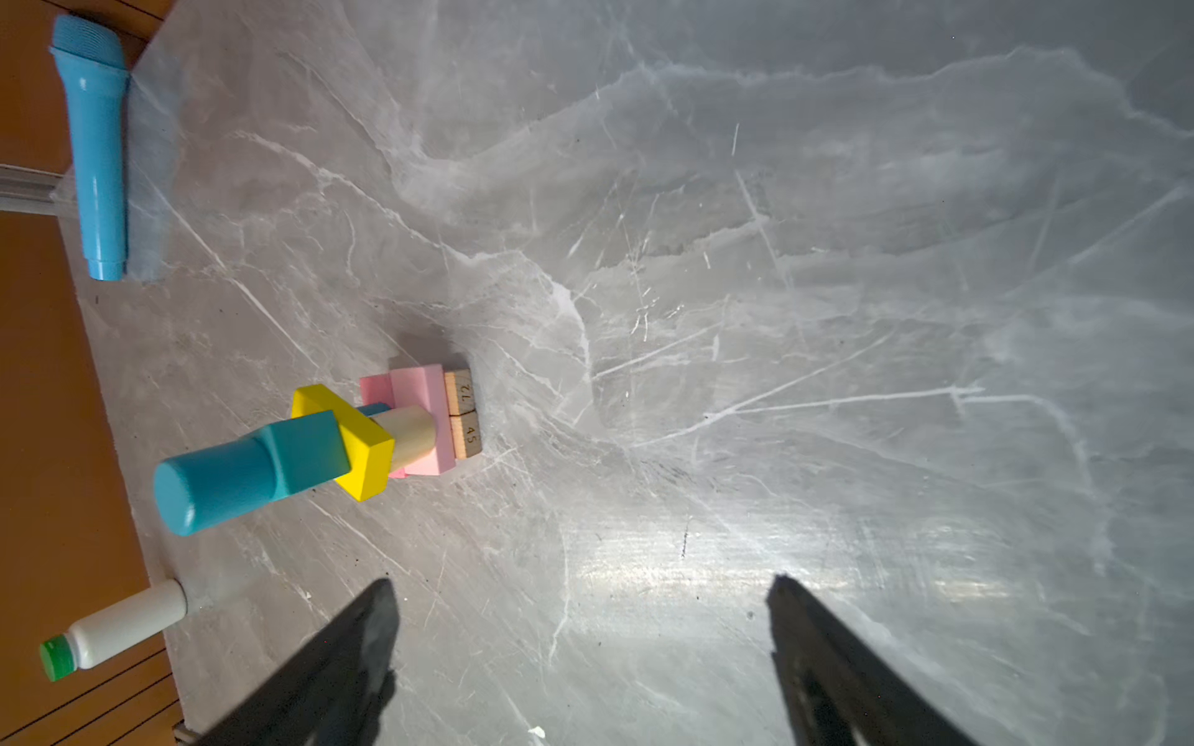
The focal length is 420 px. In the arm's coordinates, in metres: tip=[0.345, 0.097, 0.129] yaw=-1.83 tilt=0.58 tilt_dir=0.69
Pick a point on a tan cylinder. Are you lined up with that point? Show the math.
Tan cylinder: pixel (414, 429)
Going straight down, the gripper lands at: (698, 440)
Error right in the picture: about -0.142 m
Error up in the picture: about -0.003 m
Picture right, in the arm's axes = (cos(yaw), sin(yaw)) = (cos(-1.83), sin(-1.83)) = (-0.256, -0.967)
Picture up, in the arm's axes = (-sin(yaw), cos(yaw)) = (0.967, -0.256)
Move = error right * picture right + error up * picture up = -0.142 * (-0.256, -0.967) + (-0.003) * (0.967, -0.256) = (0.033, 0.138) m
Goal = tip + move = (0.345, 0.097) + (0.033, 0.138) = (0.378, 0.235) m
Distance to move = sqrt(0.033^2 + 0.138^2) = 0.142 m
Lined up (within 0.02 m)? 0.142 >= 0.02, so no
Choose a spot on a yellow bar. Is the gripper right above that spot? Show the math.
Yellow bar: pixel (361, 445)
Going straight down, the gripper lands at: (698, 440)
Error right in the picture: about -0.141 m
Error up in the picture: about -0.002 m
Picture right, in the arm's axes = (cos(yaw), sin(yaw)) = (cos(-1.83), sin(-1.83)) = (-0.256, -0.967)
Picture up, in the arm's axes = (-sin(yaw), cos(yaw)) = (0.967, -0.256)
Move = error right * picture right + error up * picture up = -0.141 * (-0.256, -0.967) + (-0.002) * (0.967, -0.256) = (0.034, 0.137) m
Goal = tip + move = (0.345, 0.097) + (0.034, 0.137) = (0.379, 0.234) m
Distance to move = sqrt(0.034^2 + 0.137^2) = 0.141 m
Lined up (within 0.02 m)? 0.141 >= 0.02, so no
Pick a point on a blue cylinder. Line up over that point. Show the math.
Blue cylinder: pixel (213, 477)
Going straight down, the gripper lands at: (698, 440)
Error right in the picture: about -0.158 m
Error up in the picture: about -0.002 m
Picture right, in the arm's axes = (cos(yaw), sin(yaw)) = (cos(-1.83), sin(-1.83)) = (-0.256, -0.967)
Picture up, in the arm's axes = (-sin(yaw), cos(yaw)) = (0.967, -0.256)
Move = error right * picture right + error up * picture up = -0.158 * (-0.256, -0.967) + (-0.002) * (0.967, -0.256) = (0.039, 0.153) m
Goal = tip + move = (0.345, 0.097) + (0.039, 0.153) = (0.384, 0.250) m
Distance to move = sqrt(0.039^2 + 0.153^2) = 0.158 m
Lined up already (within 0.02 m)? 0.158 >= 0.02, so no
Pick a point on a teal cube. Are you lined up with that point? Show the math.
Teal cube: pixel (306, 452)
Going straight down, the gripper lands at: (698, 440)
Error right in the picture: about -0.154 m
Error up in the picture: about -0.003 m
Picture right, in the arm's axes = (cos(yaw), sin(yaw)) = (cos(-1.83), sin(-1.83)) = (-0.256, -0.967)
Picture up, in the arm's axes = (-sin(yaw), cos(yaw)) = (0.967, -0.256)
Move = error right * picture right + error up * picture up = -0.154 * (-0.256, -0.967) + (-0.003) * (0.967, -0.256) = (0.037, 0.150) m
Goal = tip + move = (0.345, 0.097) + (0.037, 0.150) = (0.382, 0.247) m
Distance to move = sqrt(0.037^2 + 0.150^2) = 0.154 m
Lined up (within 0.02 m)? 0.154 >= 0.02, so no
